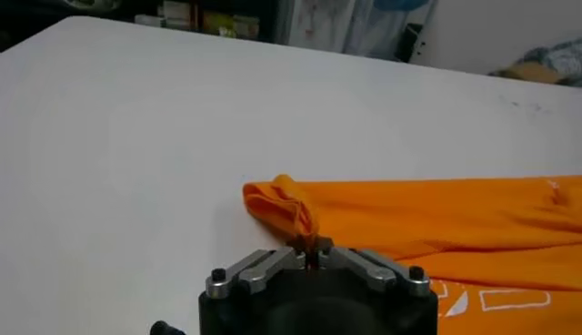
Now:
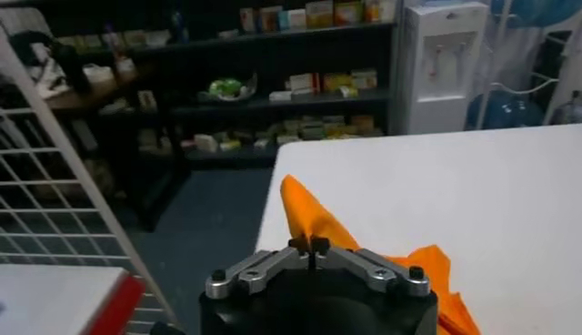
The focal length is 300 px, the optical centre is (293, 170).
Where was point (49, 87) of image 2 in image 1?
out of view
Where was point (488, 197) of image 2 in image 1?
[272, 89]
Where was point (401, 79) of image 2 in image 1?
[281, 33]
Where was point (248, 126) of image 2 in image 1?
hidden
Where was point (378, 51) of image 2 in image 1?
out of view
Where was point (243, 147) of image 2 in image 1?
hidden
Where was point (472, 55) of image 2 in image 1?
[344, 22]
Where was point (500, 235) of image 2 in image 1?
[262, 114]
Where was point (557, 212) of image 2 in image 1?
[325, 106]
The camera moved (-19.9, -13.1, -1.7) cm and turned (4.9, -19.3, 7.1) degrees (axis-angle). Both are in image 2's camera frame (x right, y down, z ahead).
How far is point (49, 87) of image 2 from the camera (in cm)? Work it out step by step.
Match in image 1: out of view, so can't triangulate
Depth by eye ≈ 136.1 cm
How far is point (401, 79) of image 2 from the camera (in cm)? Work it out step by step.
Match in image 1: (281, 33)
Lens distortion: small
With the camera's turn undone = (281, 33) rotated by (-4.9, 19.3, -7.1) degrees = (367, 55)
Shift in x = 367 - 401 = -34 px
Pixels from centre = 367 - 293 = 74 px
Depth = (focal length * move right - pixels from centre * move ahead) / shift = (300 * (-19.9) - 74 * (-1.7)) / (-34) = (-5970 - (-125.8)) / (-34) = -5844.2 / (-34) = 171.9 cm
